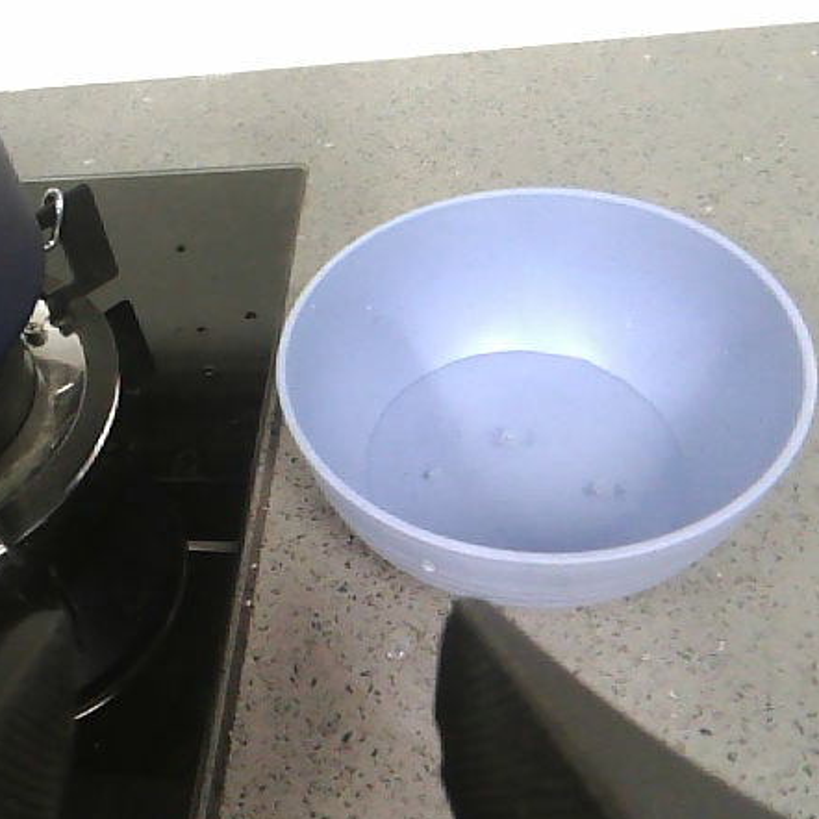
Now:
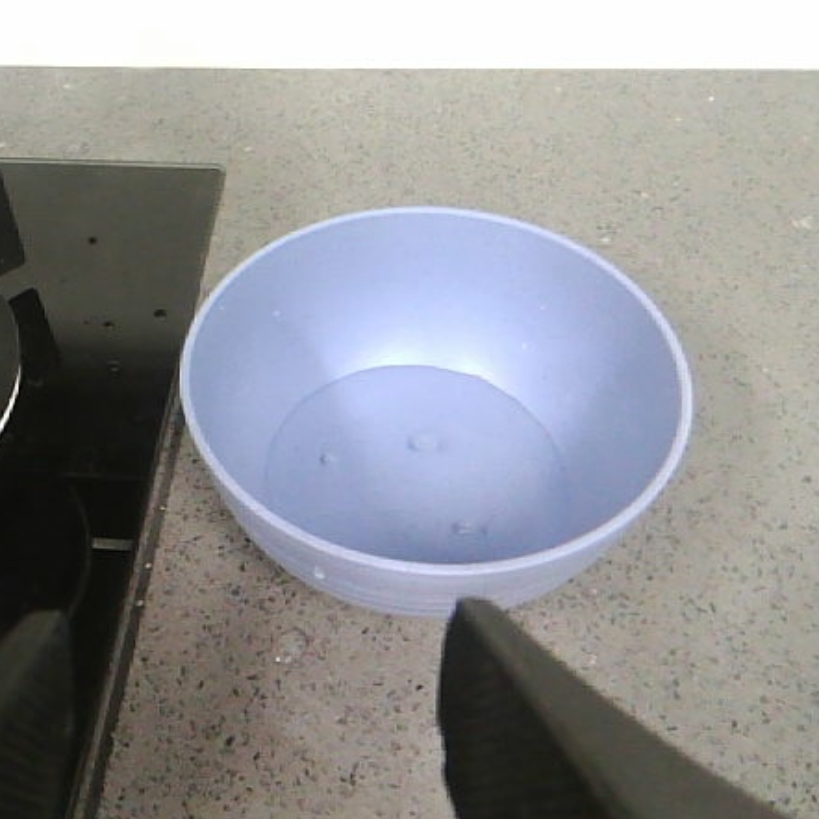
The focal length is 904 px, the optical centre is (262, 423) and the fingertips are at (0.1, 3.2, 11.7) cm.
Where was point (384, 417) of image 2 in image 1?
[486, 406]
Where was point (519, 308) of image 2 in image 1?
[622, 285]
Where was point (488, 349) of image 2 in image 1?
[590, 328]
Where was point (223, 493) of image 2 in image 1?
[325, 490]
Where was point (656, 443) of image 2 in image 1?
[778, 418]
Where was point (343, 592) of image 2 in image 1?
[454, 584]
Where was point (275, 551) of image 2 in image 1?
[380, 545]
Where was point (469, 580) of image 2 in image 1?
[585, 569]
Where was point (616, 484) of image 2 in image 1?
[736, 463]
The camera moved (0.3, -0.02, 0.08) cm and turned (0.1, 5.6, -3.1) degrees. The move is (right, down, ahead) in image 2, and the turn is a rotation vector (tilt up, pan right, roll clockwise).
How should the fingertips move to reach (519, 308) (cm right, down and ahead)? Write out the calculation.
Same point in image 1: (622, 285)
Lens distortion: small, but the parallax is too slight for a reliable depth
Depth ≈ 32.3 cm
Right of the camera = (x - centre x) × depth / focal length = (519 - 262) × 32.3 / 904 = 9.2 cm
Down from the camera = (y - centre y) × depth / focal length = (308 - 423) × 32.3 / 904 = -4.1 cm
From the fingertips = (right, down, depth) - fingertips = (9.2, -4.1, 32.3) - (0.1, 3.2, 11.7) = (9.1, -7.3, 20.6) cm
Is that point where the fingertips would close? no
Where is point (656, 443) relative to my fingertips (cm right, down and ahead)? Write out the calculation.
Same point in image 1: (778, 418)
Lens distortion: small, but the parallax is too slight for a reliable depth
Depth ≈ 26.0 cm
Right of the camera = (x - centre x) × depth / focal length = (656 - 262) × 26.0 / 904 = 11.3 cm
Down from the camera = (y - centre y) × depth / focal length = (443 - 423) × 26.0 / 904 = 0.6 cm
From the fingertips = (right, down, depth) - fingertips = (11.3, 0.6, 26.0) - (0.1, 3.2, 11.7) = (11.2, -2.6, 14.3) cm
Is that point where the fingertips would close? no
